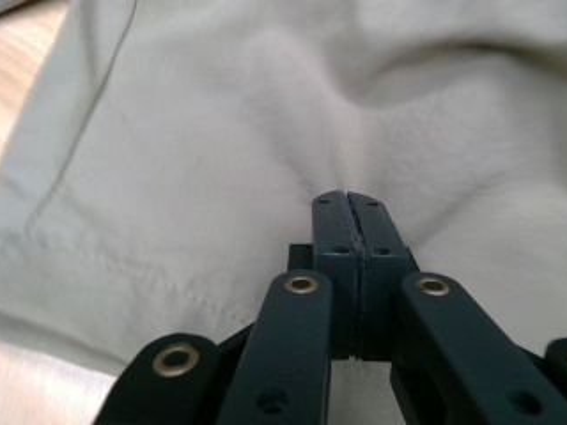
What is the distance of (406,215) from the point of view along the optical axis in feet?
0.421

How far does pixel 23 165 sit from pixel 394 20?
0.442 ft

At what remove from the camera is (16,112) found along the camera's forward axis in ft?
0.442

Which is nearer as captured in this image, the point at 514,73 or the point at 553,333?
the point at 553,333

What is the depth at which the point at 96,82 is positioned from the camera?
143 millimetres

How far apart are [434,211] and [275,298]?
7.9 cm

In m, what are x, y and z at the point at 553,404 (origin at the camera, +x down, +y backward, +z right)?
(0.024, -0.046, 0.034)

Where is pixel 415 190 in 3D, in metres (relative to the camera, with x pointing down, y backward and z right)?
(-0.008, -0.131, 0.046)

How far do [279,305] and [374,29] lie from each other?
0.394 ft

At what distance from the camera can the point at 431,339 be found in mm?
60

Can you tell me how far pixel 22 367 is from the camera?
0.109 m

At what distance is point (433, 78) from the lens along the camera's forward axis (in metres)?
0.145

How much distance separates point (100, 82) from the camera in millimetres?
143

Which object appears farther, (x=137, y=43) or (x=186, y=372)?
(x=137, y=43)

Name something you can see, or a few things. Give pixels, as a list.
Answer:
- fabric [204,177]

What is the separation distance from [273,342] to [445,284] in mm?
37

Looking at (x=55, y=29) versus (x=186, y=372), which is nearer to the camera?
(x=186, y=372)

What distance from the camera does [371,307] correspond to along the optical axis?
82 millimetres
